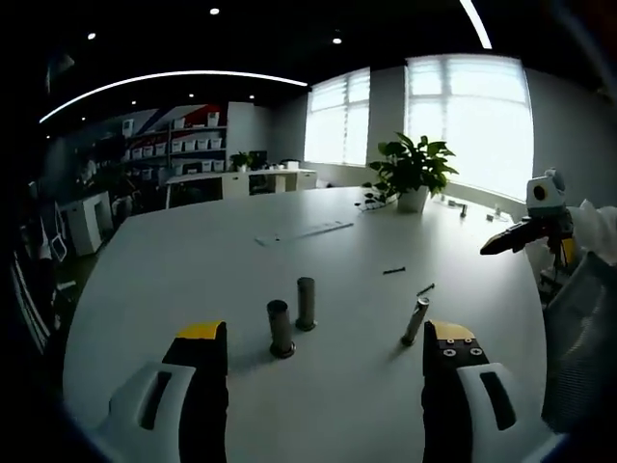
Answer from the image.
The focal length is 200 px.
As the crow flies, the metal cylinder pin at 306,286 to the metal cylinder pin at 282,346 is 67 millimetres.
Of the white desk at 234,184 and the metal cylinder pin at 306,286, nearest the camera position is the metal cylinder pin.
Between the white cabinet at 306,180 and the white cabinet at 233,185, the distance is 1186 millimetres.
